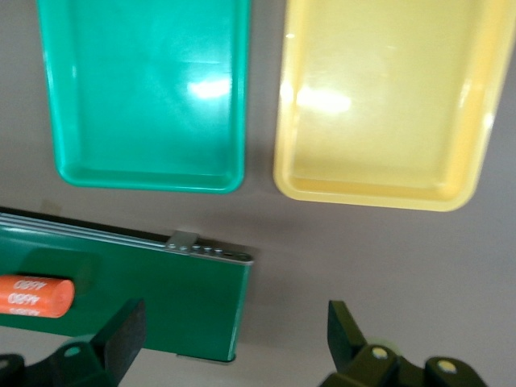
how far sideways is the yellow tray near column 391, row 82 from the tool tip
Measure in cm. 18.3 centimetres to the right
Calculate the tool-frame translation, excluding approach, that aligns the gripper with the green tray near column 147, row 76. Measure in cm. 13.4 centimetres to the left, 18.6 centimetres up
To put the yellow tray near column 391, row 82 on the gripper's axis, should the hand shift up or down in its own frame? Up
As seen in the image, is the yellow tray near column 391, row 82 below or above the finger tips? Above
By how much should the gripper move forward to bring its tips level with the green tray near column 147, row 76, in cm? Roughly 26.7 centimetres
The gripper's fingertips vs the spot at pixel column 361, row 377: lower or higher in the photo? Higher
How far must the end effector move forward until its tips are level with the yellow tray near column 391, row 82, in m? Roughly 0.257 metres
